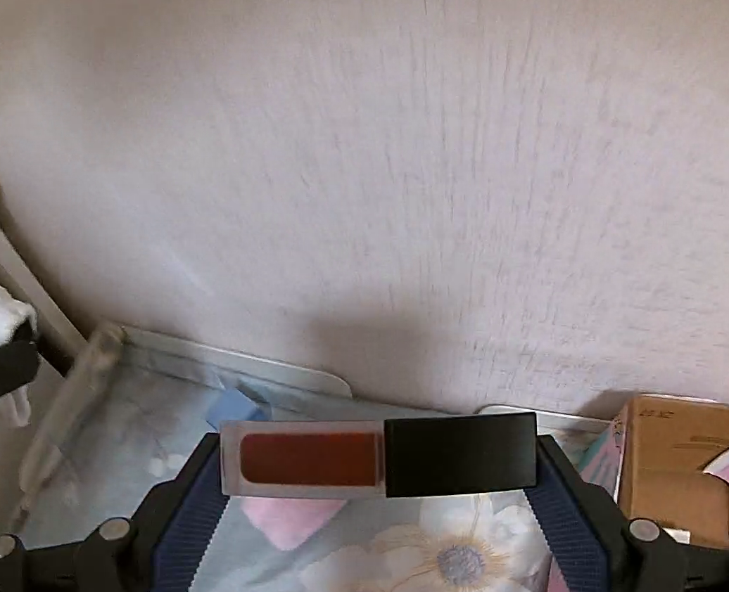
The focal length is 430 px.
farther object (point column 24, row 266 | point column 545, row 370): point column 24, row 266
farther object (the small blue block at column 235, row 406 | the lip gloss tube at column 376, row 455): the small blue block
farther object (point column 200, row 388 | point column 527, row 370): point column 200, row 388
